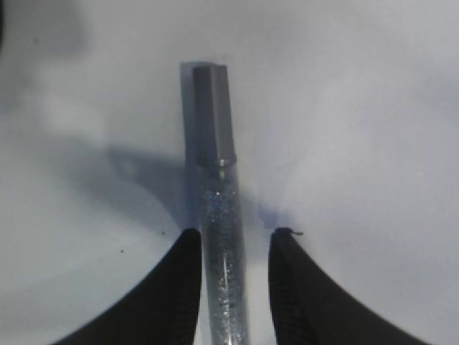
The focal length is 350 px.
**Question:** What lateral correction lines the TCP up with the silver glitter glue pen located at [219, 216]?
**Answer:** Left: 6 mm.

**Question:** image from the wrist: is it up or down to get on the silver glitter glue pen located at [219, 216]
**Answer:** Up.

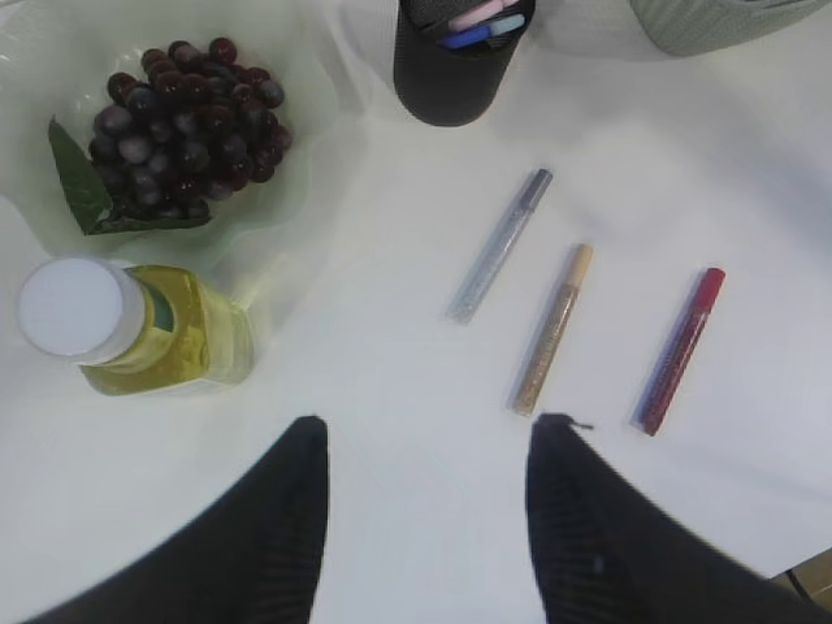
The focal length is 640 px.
**Question:** What lateral correction lines the TCP up with the bottle located at [131, 326]?
**Answer:** Left: 112 mm.

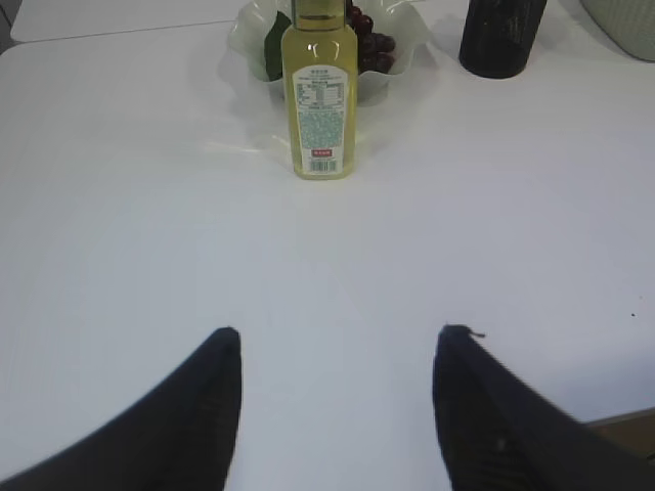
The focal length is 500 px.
**Question:** What lateral correction lines the TCP up with the yellow oil bottle?
**Answer:** Left: 8 mm.

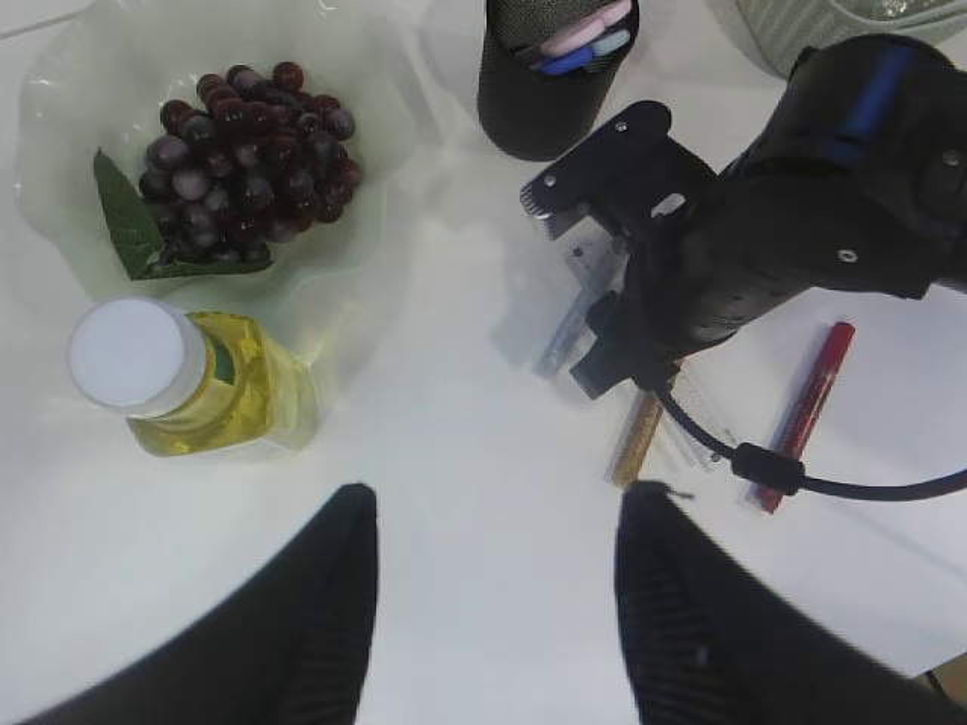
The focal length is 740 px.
**Question:** What lateral correction lines the TCP up with the black pen holder located at [538, 118]?
**Answer:** Right: 27 mm.

